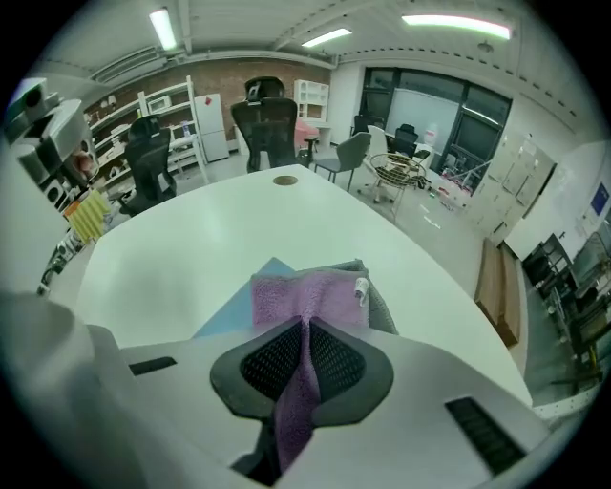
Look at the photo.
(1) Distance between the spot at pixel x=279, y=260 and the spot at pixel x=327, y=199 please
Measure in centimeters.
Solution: 16.4 centimeters or so.
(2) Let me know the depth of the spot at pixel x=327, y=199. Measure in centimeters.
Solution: Depth: 26.8 centimeters.
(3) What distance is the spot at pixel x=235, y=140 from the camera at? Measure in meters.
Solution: It's 3.033 meters away.
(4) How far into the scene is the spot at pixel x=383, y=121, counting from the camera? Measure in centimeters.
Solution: Approximately 262.5 centimeters.
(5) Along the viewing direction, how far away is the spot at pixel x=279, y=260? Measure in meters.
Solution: The camera is 0.170 meters from the spot at pixel x=279, y=260.
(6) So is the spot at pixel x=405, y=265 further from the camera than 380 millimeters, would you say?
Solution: No
